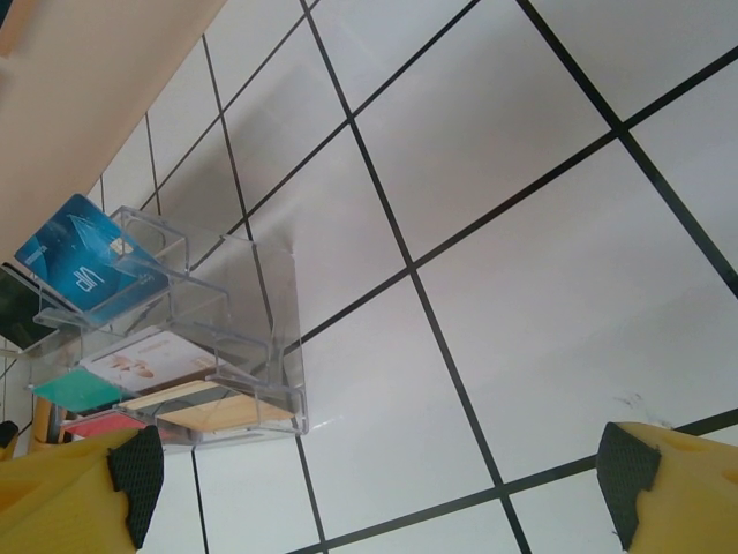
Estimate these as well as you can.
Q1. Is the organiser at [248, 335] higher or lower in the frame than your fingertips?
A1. The organiser at [248, 335] is higher in the frame.

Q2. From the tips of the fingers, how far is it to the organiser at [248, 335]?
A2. It measures 149mm.

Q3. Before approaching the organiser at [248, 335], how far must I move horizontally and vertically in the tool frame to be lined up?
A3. You'd move 63mm left and 53mm down.

